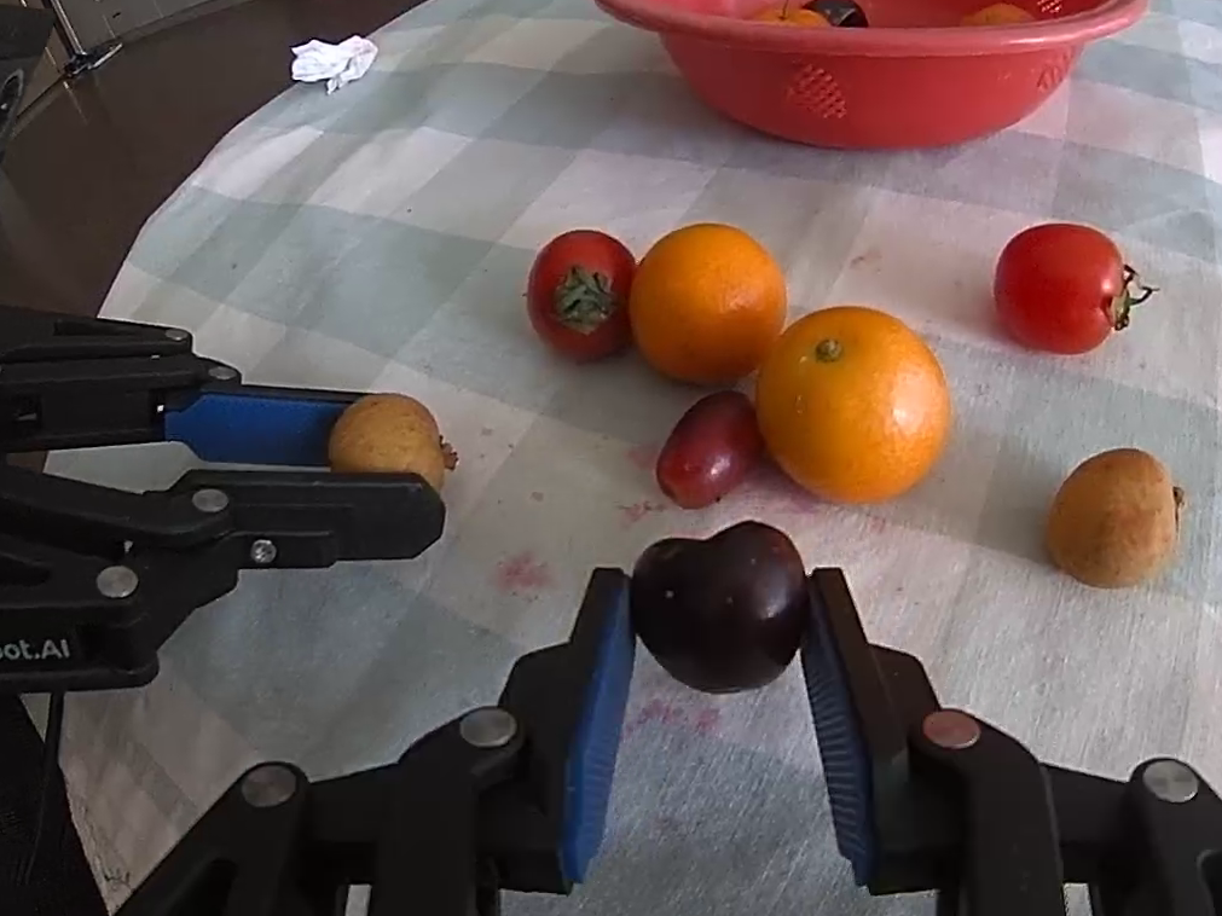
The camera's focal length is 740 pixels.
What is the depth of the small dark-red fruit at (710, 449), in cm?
15.5
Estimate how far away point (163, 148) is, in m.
1.737
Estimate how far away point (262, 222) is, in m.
0.267
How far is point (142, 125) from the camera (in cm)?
196.4
